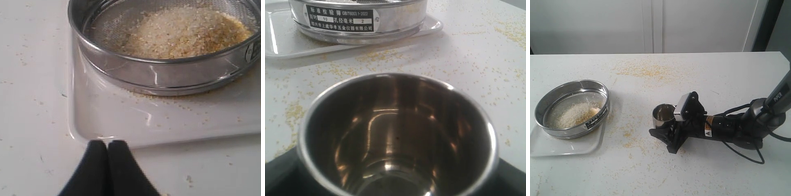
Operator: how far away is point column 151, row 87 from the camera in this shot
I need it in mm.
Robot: 305 mm
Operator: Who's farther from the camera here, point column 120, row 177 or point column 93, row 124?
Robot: Point column 93, row 124
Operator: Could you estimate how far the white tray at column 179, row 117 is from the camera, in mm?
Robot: 306 mm
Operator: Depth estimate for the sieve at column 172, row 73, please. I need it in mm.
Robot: 285 mm
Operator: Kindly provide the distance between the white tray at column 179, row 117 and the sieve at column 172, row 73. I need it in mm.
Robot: 44 mm
